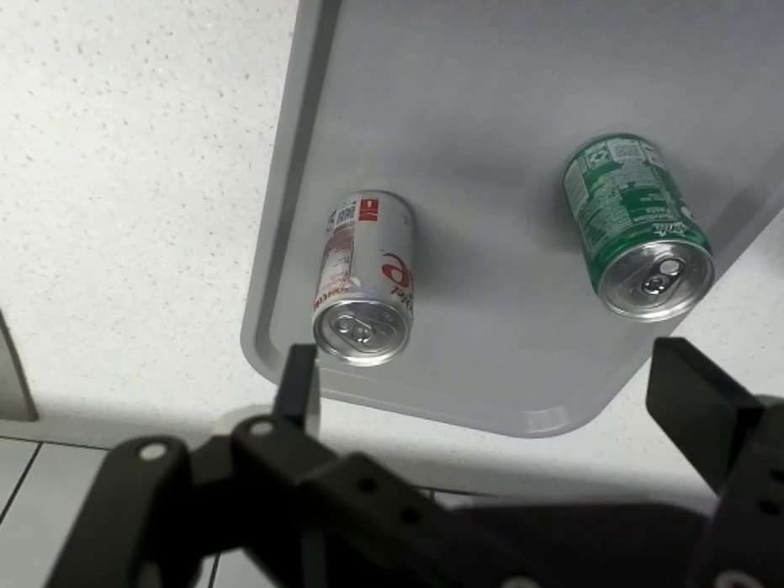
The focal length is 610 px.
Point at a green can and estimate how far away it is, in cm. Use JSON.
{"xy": [633, 211], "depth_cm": 30.4}
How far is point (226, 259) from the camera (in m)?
0.448
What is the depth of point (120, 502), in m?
0.093
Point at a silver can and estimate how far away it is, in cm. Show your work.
Pixel: (368, 261)
Endpoints: (319, 278), (412, 279)
Span in pixels = sqrt((412 - 319)**2 + (279 - 278)**2) = 93 px
Actual span ~ 5.2 cm
Depth = focal length * actual span / span in pixels = 610 * 5.2 / 93 = 34.1 cm
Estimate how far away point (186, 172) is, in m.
0.400
